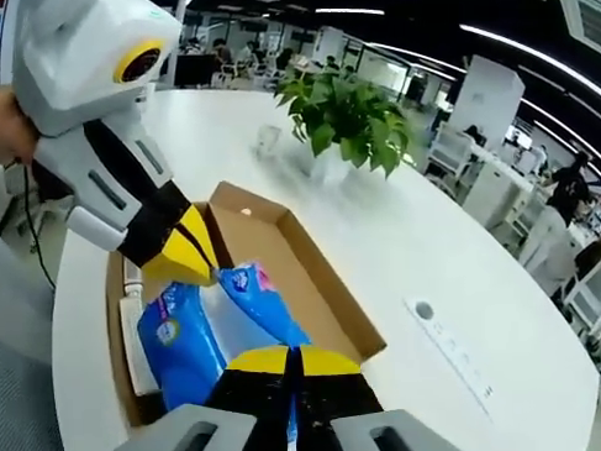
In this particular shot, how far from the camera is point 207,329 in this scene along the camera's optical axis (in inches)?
5.17

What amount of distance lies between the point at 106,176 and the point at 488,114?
5.763 m

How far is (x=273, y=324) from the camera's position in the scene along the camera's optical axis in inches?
5.29

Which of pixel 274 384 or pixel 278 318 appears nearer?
pixel 274 384

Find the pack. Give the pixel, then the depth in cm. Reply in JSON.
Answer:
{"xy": [183, 331], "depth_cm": 12.8}

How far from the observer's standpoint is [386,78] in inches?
206.46

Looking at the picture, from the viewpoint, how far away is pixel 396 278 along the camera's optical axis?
48.5cm

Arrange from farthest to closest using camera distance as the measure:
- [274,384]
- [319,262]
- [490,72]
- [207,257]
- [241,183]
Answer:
[490,72], [241,183], [319,262], [207,257], [274,384]

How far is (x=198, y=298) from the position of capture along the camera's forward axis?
0.141 metres

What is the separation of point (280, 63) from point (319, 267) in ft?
19.011

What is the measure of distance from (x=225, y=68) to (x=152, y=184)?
17.590ft

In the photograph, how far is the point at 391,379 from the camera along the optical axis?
12.30 inches

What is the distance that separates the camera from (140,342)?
212 mm

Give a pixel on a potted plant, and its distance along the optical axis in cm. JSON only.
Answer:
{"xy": [346, 121], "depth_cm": 57.7}

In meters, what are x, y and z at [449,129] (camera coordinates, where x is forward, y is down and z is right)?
(2.635, -1.154, 1.812)

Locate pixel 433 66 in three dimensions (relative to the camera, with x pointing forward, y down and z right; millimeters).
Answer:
(4516, -3559, 3026)

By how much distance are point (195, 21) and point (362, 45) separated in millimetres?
3987

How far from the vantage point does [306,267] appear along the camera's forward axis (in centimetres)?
42.1

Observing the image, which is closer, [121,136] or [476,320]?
[121,136]
